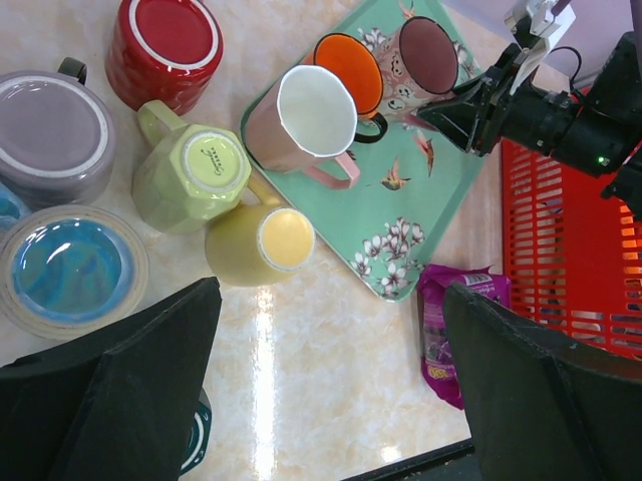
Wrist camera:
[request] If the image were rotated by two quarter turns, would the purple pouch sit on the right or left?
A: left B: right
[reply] A: left
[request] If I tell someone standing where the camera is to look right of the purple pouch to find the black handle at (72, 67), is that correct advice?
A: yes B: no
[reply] B: no
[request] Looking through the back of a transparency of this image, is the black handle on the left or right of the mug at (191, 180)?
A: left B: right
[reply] B: right
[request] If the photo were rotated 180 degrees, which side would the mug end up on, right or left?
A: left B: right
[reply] B: right
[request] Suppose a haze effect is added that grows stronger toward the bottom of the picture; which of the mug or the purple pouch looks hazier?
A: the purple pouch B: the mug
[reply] A: the purple pouch
